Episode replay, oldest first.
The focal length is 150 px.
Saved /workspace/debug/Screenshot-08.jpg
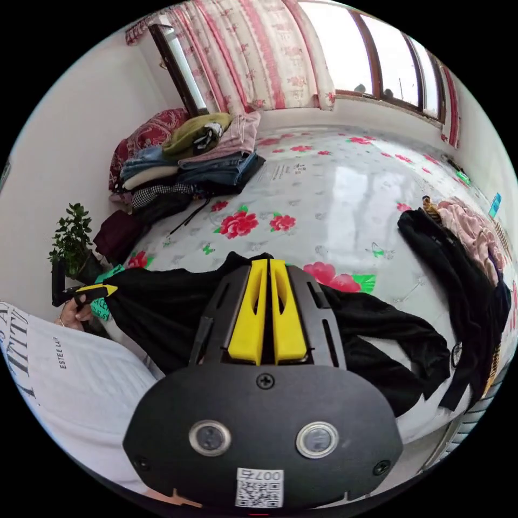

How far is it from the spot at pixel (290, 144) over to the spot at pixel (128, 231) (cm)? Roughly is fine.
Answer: Looks like 133 cm.
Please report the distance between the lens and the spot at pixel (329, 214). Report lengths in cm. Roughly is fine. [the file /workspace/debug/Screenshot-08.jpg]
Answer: That's 50 cm.
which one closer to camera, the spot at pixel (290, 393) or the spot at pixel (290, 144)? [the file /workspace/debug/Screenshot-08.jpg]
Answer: The spot at pixel (290, 393), by the look of it.
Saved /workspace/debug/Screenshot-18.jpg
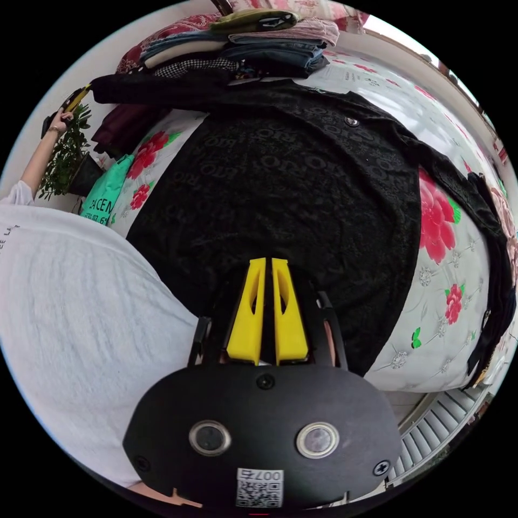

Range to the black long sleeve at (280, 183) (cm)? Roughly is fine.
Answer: About 25 cm from the camera.
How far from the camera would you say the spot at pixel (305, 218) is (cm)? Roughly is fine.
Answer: 24 cm, roughly.
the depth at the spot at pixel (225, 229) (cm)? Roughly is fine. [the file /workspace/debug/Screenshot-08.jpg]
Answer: Approximately 59 cm.
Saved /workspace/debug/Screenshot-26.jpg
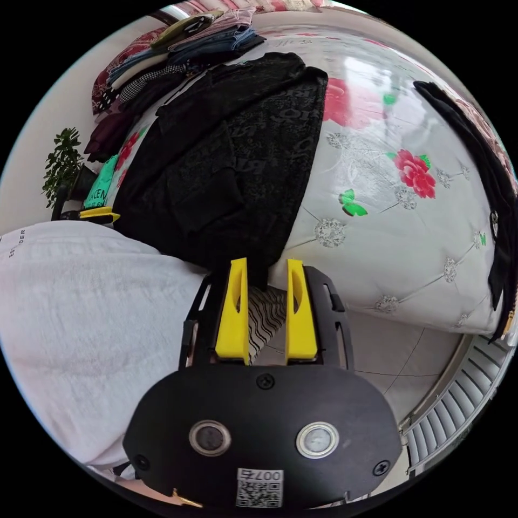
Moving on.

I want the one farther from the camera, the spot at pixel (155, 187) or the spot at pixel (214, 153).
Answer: The spot at pixel (155, 187), by depth.
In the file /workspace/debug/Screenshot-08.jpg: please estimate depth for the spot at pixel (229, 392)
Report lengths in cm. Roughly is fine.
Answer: I'd estimate 4 cm.
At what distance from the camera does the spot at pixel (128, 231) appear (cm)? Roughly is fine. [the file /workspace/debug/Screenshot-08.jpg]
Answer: 66 cm or so.
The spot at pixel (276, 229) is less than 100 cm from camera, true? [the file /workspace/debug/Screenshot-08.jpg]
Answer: Yes.
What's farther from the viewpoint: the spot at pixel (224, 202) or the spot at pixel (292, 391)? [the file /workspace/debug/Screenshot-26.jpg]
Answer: The spot at pixel (224, 202), by depth.
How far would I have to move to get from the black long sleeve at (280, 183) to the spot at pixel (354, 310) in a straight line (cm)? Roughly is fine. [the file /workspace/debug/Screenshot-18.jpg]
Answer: About 25 cm apart.
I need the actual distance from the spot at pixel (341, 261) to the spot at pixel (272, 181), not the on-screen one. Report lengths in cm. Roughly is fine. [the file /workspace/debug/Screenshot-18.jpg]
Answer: Just about 18 cm.
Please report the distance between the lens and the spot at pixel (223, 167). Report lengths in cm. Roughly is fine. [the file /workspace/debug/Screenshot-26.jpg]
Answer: 23 cm from the camera.
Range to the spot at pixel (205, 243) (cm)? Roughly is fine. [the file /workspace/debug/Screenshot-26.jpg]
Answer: Roughly 24 cm.
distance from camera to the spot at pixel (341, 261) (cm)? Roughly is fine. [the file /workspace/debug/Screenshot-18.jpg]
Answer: Maybe 22 cm.
